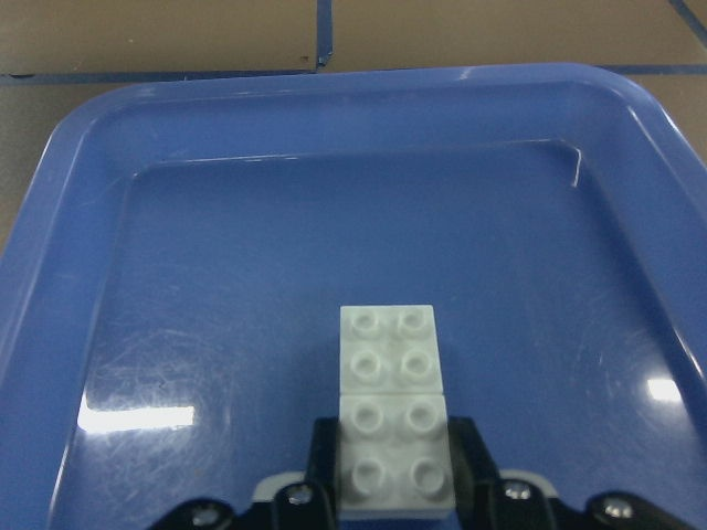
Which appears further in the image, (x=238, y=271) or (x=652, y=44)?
(x=652, y=44)

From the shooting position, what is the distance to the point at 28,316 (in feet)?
0.547

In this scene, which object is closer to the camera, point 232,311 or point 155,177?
point 232,311

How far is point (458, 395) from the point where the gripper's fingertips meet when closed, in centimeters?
3.1

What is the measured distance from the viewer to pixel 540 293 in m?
0.201

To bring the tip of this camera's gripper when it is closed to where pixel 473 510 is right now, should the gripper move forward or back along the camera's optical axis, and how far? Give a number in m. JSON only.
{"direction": "back", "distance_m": 0.032}

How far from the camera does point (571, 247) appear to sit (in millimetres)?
215

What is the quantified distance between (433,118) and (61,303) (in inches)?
6.94

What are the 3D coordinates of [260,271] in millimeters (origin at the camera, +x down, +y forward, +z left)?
(4, 208, 41)

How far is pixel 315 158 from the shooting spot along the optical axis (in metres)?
0.249

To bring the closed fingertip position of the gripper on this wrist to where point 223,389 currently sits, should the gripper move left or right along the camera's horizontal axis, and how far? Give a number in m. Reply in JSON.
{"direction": "left", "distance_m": 0.058}

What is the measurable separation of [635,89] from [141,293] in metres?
0.232

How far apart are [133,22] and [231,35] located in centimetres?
6.9

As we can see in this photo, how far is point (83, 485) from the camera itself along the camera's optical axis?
0.158 m

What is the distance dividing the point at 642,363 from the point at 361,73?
0.558ft

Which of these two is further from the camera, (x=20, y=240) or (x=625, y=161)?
(x=625, y=161)

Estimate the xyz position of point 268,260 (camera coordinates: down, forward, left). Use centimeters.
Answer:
(-0.1, 21.2, 3.8)

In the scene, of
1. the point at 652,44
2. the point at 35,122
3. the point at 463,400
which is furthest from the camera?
the point at 652,44

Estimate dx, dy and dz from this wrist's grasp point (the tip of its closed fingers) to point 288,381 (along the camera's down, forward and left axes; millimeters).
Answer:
(-18, 20, 36)

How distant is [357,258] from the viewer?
0.694 feet

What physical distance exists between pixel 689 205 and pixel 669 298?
0.036 m

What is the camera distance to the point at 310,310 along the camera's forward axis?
197mm

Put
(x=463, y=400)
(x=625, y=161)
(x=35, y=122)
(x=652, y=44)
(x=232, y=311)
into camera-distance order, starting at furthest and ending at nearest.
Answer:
(x=652, y=44)
(x=35, y=122)
(x=625, y=161)
(x=232, y=311)
(x=463, y=400)

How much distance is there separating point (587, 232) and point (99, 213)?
20.9cm

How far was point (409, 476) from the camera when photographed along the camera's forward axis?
13.8 centimetres

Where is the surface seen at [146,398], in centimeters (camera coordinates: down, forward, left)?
(4.7, 17.6, 7.4)

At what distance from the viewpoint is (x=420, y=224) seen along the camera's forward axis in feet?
0.731
